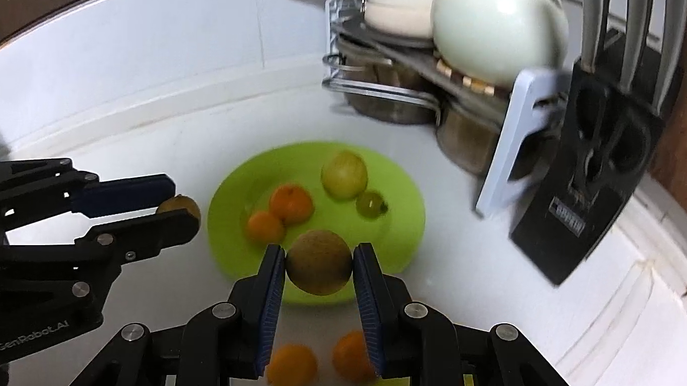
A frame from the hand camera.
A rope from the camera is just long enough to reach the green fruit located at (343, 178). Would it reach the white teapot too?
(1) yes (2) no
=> 1
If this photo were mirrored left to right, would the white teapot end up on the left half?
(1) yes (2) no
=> 1
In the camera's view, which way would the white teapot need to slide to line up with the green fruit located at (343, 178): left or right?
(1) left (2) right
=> 1
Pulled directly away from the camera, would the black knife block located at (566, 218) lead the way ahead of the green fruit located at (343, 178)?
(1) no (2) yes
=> 1
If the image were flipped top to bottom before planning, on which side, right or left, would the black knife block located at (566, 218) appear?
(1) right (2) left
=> 1
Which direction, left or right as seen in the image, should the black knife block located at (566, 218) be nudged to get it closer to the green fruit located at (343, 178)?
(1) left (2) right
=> 1
